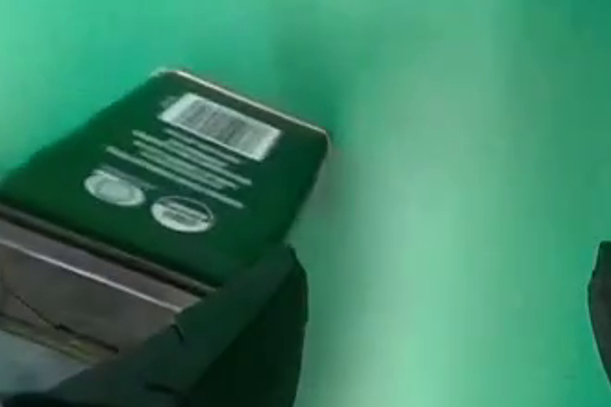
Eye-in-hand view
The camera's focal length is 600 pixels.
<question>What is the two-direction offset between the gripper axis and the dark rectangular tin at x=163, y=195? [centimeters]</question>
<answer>Left: 6.0 centimeters and up: 0.5 centimeters</answer>
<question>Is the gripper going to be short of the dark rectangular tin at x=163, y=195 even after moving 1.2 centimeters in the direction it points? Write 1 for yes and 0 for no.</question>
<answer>1</answer>
